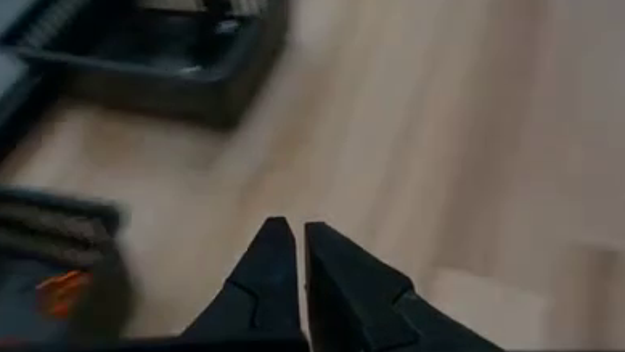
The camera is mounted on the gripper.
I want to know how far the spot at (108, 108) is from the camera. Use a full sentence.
The spot at (108, 108) has a depth from the camera of 30.8 centimetres.

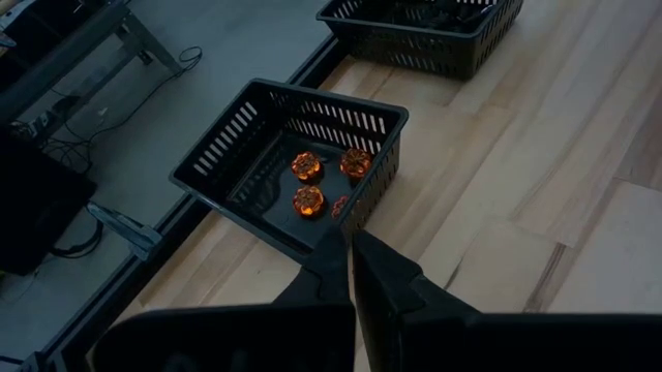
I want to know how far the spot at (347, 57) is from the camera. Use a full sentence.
The spot at (347, 57) has a depth from the camera of 34.2 centimetres.

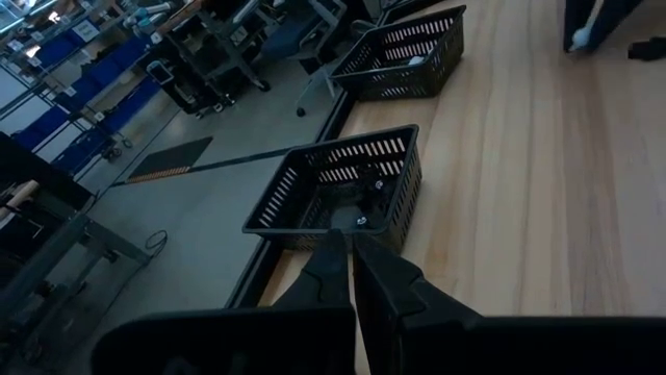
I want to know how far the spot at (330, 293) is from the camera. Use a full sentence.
The spot at (330, 293) has a depth from the camera of 6.6 centimetres.

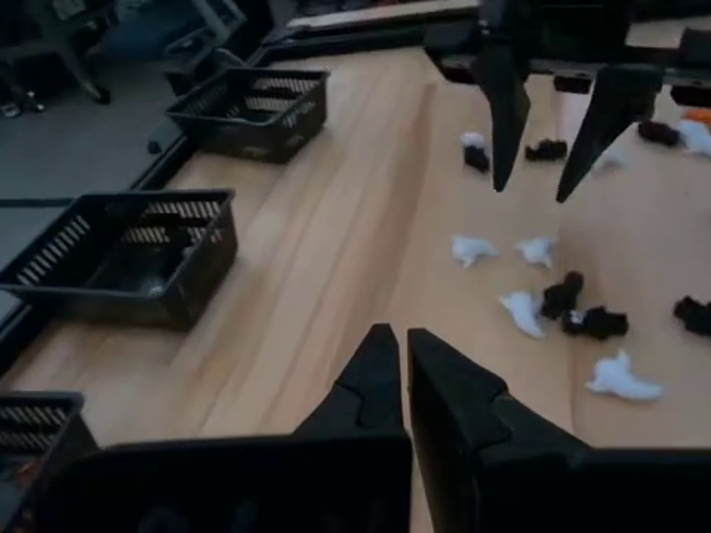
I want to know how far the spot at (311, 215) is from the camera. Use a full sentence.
The spot at (311, 215) has a depth from the camera of 41.9 centimetres.

